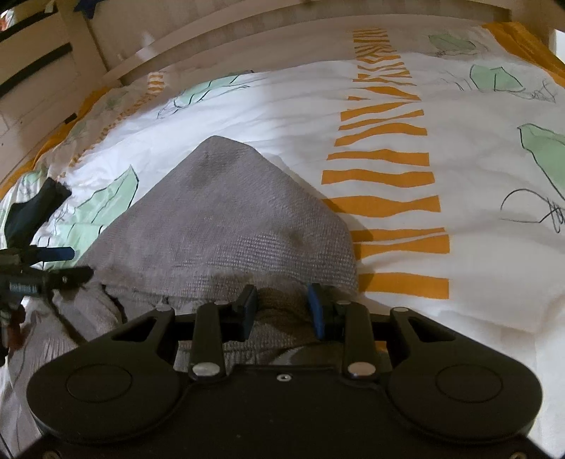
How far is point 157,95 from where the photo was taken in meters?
0.817

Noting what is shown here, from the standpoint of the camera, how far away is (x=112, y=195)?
0.385 metres

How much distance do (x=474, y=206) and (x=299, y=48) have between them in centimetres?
64.0

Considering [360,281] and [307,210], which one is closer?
[360,281]

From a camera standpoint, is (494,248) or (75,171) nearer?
(494,248)

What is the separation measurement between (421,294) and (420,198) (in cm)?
8.0

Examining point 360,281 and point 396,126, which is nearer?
point 360,281

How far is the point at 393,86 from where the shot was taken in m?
0.318

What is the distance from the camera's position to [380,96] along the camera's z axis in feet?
0.982

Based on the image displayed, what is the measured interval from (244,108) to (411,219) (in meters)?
0.328

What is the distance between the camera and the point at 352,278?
0.136m

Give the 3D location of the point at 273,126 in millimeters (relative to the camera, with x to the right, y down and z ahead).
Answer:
(-16, -139, 327)

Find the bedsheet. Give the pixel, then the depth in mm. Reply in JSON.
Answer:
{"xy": [486, 248], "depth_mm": 130}

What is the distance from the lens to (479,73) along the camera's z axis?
0.302m

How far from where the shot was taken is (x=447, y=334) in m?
0.067

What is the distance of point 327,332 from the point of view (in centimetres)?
9.1

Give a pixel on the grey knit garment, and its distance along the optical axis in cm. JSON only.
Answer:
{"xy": [219, 218], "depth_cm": 18.3}

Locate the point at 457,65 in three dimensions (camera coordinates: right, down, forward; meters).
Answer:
(0.322, -0.311, 0.338)

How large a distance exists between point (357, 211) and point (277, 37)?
0.821m
